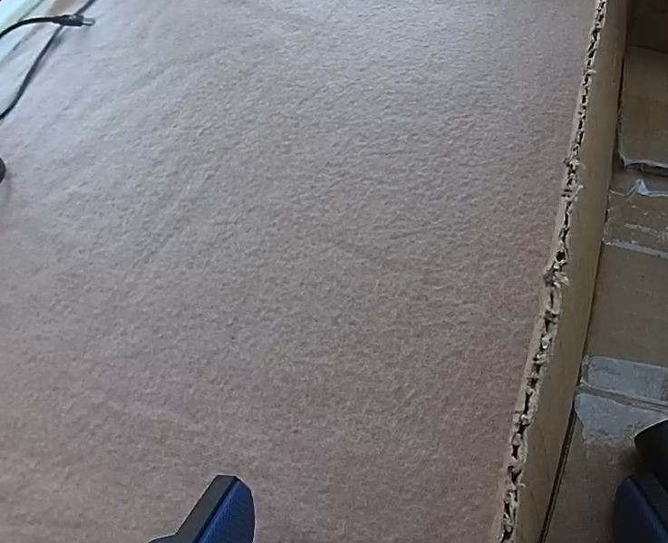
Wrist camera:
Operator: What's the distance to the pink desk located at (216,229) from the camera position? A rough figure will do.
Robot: It's roughly 8 inches from the lens.
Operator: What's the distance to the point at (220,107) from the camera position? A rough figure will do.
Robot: It's roughly 9 inches from the lens.
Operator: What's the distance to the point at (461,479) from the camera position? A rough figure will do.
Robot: It's roughly 5 inches from the lens.
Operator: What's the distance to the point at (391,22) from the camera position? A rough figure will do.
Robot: It's roughly 10 inches from the lens.
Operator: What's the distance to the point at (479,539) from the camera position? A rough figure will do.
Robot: It's roughly 5 inches from the lens.
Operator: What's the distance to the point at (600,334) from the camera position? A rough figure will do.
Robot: It's roughly 5 inches from the lens.
